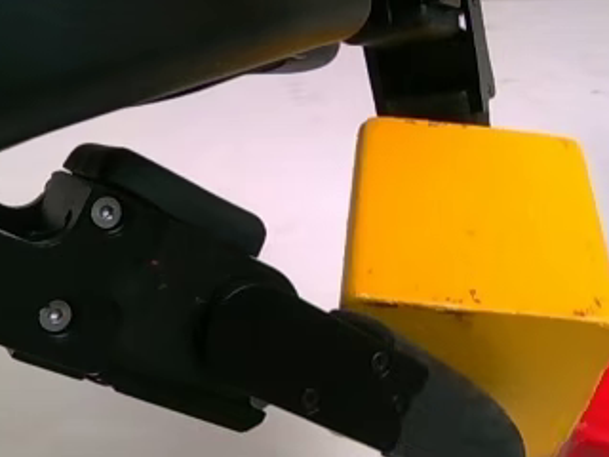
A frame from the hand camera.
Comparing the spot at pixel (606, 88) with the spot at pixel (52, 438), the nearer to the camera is the spot at pixel (52, 438).
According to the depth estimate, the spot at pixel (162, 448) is 9.8 inches from the camera.
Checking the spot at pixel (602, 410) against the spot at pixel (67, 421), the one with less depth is the spot at pixel (602, 410).
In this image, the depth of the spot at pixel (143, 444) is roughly 9.8 inches.
